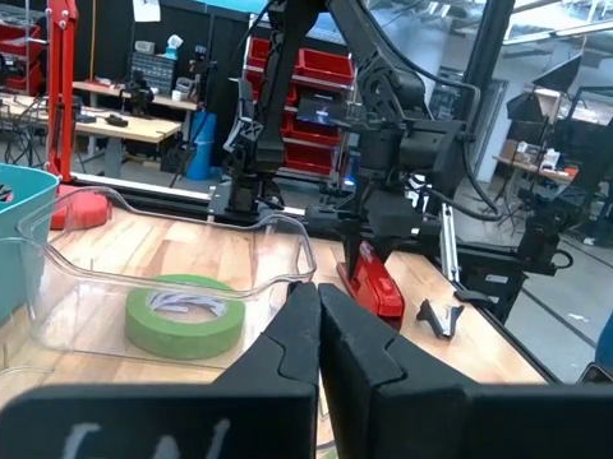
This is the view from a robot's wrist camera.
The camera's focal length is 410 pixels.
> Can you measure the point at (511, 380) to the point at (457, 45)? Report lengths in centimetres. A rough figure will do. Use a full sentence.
The point at (511, 380) and the point at (457, 45) sit about 475 centimetres from each other.
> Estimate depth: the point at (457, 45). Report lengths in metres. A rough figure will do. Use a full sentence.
The point at (457, 45) is at a depth of 4.47 metres.
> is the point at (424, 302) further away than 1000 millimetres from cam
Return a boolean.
false
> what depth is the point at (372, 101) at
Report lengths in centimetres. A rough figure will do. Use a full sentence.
The point at (372, 101) has a depth from the camera of 52 centimetres.
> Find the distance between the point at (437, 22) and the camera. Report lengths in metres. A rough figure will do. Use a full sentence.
Relative to the camera, the point at (437, 22) sits at a depth of 4.45 metres.
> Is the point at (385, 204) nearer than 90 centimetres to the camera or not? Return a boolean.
true
